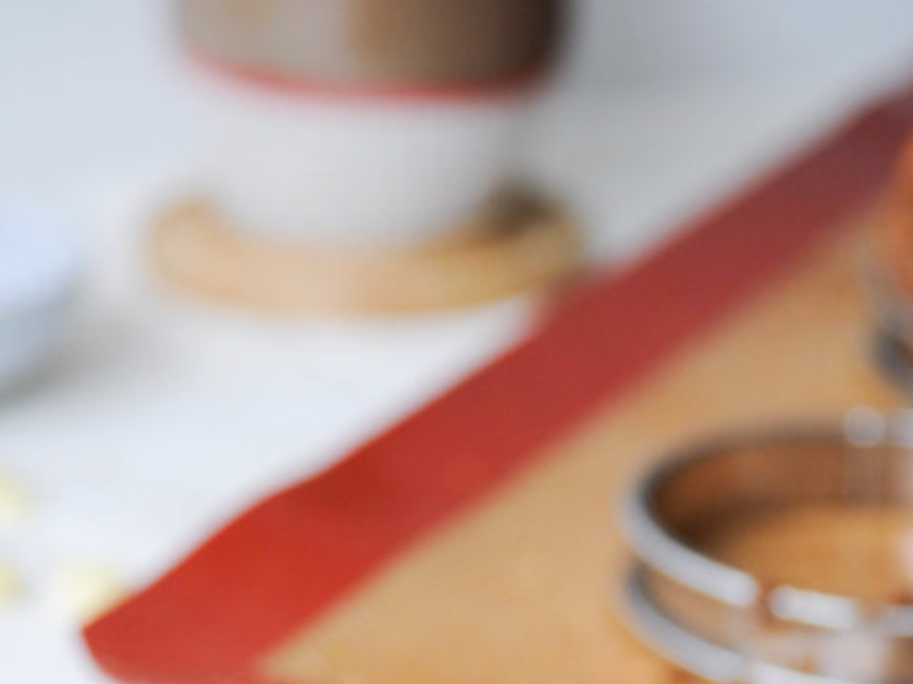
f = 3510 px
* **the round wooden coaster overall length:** 9.5 centimeters
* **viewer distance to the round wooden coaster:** 76.9 centimeters
